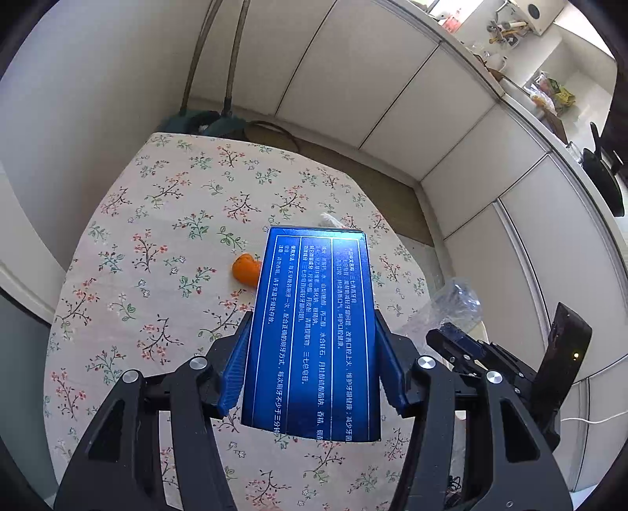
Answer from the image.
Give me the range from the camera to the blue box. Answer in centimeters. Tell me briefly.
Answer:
That's 9.0 centimeters.
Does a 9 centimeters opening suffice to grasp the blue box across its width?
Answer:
Yes
